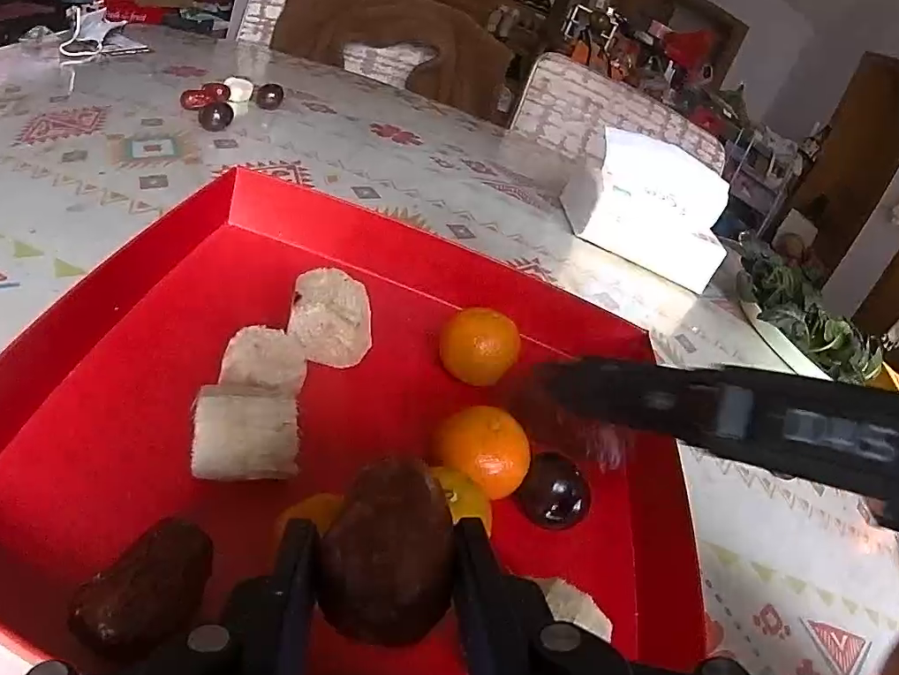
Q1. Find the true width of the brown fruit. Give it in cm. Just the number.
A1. 2.7

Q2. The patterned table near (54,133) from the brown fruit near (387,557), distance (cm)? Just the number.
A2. 38.9

